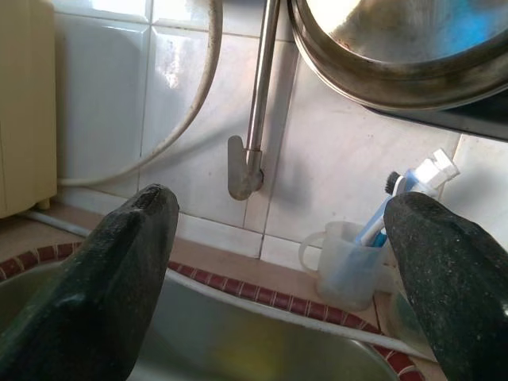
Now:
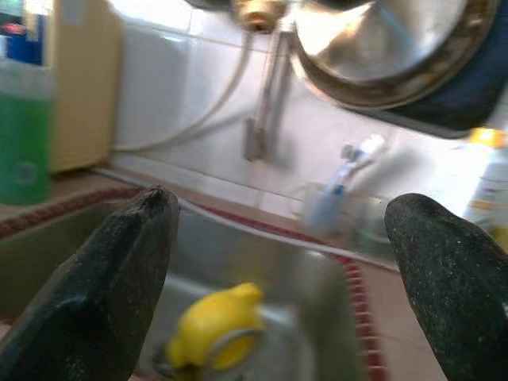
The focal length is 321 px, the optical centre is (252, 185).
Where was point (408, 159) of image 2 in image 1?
[483, 182]
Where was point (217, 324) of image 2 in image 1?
out of view
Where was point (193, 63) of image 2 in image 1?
[156, 62]
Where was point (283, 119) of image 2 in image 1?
[287, 132]
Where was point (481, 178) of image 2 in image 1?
out of view
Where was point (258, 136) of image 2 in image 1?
[251, 160]
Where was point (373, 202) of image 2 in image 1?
hidden
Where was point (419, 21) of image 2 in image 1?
out of view
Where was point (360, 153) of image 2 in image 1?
[413, 184]
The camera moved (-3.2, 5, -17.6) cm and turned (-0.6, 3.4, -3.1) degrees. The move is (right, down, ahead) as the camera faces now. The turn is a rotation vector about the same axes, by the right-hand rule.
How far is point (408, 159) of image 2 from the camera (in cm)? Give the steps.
Match in image 1: (483, 182)
Lens distortion: small
Corrected for the turn = (483, 182) rotated by (0.6, -3.4, 3.1) degrees = (455, 190)
Shift in x = 455 - 408 = 47 px
Pixels from centre = 455 - 252 = 203 px
Depth = (focal length * move right - pixels from centre * move ahead) / shift = (321 * (-3.2) - 203 * (-17.6)) / 47 = (-1027.2 - (-3572.8)) / 47 = 2545.6 / 47 = 54.2 cm
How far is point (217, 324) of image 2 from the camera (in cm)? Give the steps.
Match in image 1: out of view, so can't triangulate
Depth: about 39.9 cm
